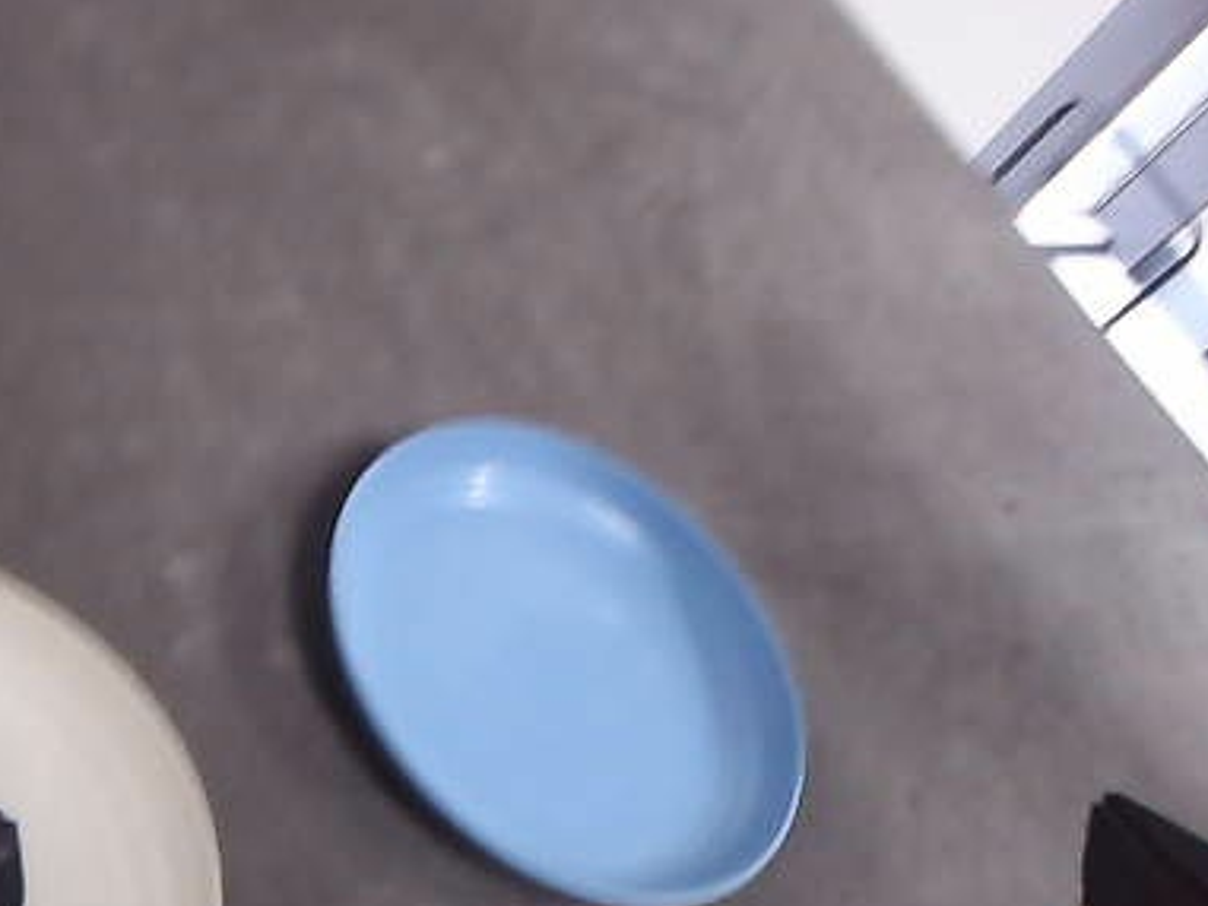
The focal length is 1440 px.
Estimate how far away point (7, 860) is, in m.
0.121
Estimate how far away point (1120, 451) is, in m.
0.927
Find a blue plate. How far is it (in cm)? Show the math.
Position in the image: (569, 663)
Opposite edges: (370, 470), (765, 864)
Size in the image = √((765 - 370)² + (864 - 470)²) = 558 px
Actual size ≈ 19.5 cm
Depth = focal length · actual size / size in the image = 1440 · 19.5 / 558 = 50.3 cm
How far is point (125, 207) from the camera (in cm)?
56.0
